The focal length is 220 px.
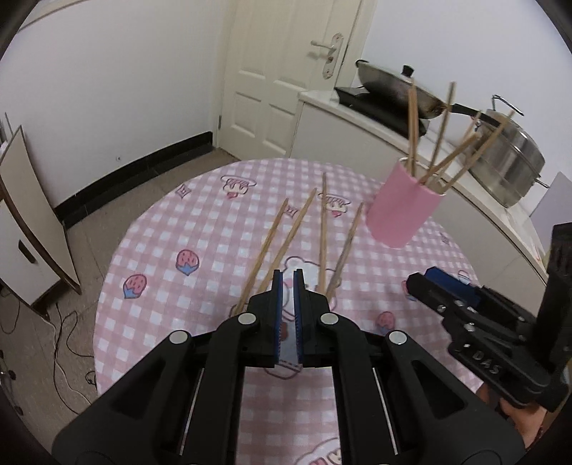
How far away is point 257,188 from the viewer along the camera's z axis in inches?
12.77

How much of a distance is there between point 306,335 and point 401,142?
51.8 cm

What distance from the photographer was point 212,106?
4.798ft

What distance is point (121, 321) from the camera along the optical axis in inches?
5.98

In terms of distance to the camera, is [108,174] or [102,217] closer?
[102,217]

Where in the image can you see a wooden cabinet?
(32, 222)

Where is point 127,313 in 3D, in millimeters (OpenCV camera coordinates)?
(-156, 90, 159)

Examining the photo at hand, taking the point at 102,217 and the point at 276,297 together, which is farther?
the point at 102,217

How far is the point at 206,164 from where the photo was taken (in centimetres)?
151.0

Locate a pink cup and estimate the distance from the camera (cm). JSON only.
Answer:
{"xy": [402, 211], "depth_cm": 25.8}

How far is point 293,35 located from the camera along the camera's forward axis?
85.9cm

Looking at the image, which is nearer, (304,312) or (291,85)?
(304,312)

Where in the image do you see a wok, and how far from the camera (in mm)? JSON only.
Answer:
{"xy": [390, 86], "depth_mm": 485}

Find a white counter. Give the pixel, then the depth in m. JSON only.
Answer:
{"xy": [358, 118], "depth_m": 0.495}

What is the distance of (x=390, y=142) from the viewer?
47.0 cm

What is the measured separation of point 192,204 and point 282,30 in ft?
3.86

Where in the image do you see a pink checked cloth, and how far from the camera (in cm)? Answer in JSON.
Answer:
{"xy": [172, 250], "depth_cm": 22.1}

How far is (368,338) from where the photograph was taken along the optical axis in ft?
0.23

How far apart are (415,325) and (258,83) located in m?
1.39

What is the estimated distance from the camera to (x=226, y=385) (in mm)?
46

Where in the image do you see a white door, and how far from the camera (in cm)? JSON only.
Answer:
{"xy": [286, 72], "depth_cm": 101.7}

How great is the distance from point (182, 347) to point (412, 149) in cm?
32.8

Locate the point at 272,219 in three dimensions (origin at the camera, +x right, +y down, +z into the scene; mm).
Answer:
(-19, -1, 286)
